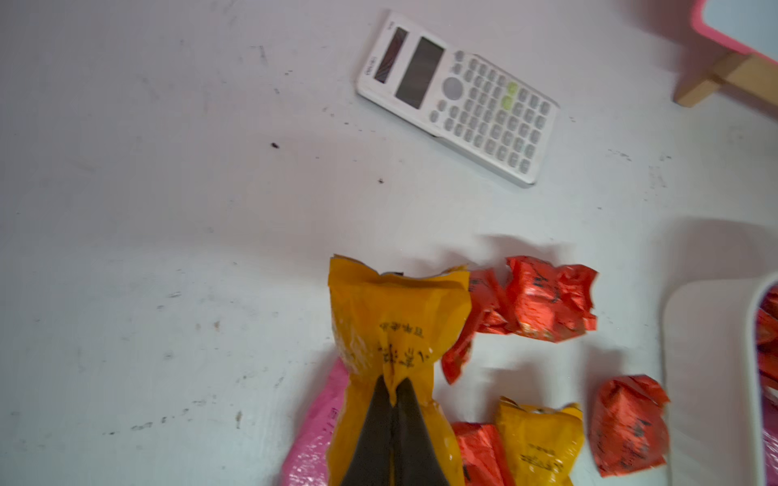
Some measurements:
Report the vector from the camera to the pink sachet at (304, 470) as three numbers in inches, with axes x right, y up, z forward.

[-2.1, -5.3, 6.7]

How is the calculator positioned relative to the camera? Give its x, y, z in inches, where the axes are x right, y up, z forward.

[1.4, 4.8, 8.9]

